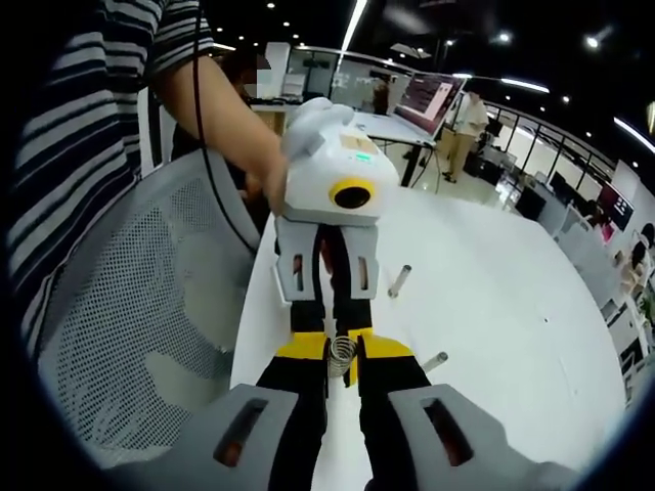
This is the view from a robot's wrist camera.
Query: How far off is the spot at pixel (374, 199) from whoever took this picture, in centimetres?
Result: 13.3 centimetres
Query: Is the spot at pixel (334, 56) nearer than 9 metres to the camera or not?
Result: yes
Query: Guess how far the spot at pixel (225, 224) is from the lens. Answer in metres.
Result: 0.279 metres
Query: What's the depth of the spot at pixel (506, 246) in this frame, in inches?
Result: 19.2 inches
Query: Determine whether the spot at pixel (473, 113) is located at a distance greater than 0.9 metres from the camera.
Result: yes
